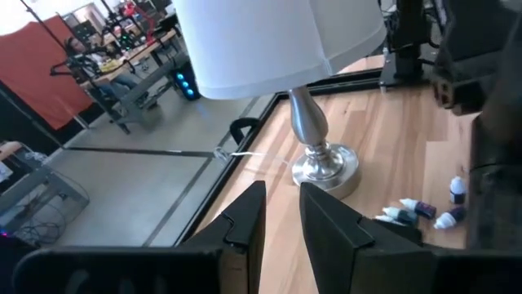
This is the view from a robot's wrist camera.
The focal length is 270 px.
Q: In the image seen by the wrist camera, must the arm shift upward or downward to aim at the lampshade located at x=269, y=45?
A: Up.
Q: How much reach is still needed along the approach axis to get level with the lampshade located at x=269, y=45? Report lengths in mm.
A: Approx. 172 mm.
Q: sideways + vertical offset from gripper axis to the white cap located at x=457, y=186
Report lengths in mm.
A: Right 263 mm / down 119 mm.
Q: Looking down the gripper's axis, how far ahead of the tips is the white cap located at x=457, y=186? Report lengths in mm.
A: Approx. 231 mm.
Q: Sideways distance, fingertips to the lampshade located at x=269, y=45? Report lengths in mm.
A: Left 5 mm.
